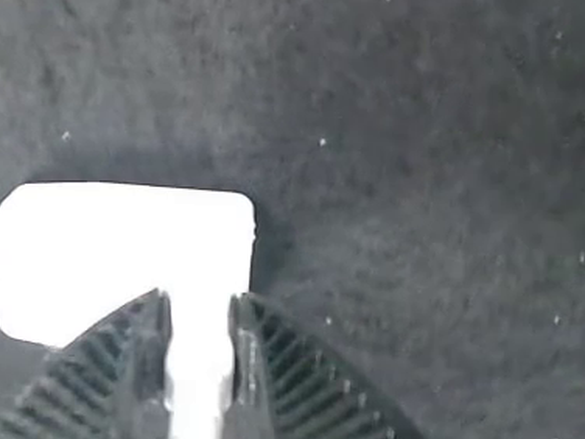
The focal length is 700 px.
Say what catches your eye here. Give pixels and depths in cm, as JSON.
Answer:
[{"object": "plug", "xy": [201, 393], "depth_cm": 11.5}]

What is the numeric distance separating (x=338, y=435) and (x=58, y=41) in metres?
0.083

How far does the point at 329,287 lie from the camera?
0.494 ft

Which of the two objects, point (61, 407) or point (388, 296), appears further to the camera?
point (388, 296)

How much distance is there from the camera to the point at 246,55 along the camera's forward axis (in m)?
0.126

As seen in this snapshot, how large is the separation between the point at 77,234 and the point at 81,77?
0.098ft

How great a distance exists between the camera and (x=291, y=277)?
5.88 inches

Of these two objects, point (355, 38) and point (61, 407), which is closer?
point (61, 407)

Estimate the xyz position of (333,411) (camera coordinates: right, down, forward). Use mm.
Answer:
(6, 26, 98)

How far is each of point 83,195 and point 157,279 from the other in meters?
0.022

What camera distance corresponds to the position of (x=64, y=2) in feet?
0.398

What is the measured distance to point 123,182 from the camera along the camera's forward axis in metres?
0.138

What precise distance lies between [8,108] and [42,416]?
64mm

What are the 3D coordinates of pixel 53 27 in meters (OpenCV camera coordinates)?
(-0.042, -0.034, 0.123)

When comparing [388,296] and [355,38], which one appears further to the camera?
[388,296]

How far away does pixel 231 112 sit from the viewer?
132 mm

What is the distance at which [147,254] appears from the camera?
135mm

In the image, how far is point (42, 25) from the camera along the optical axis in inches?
4.85
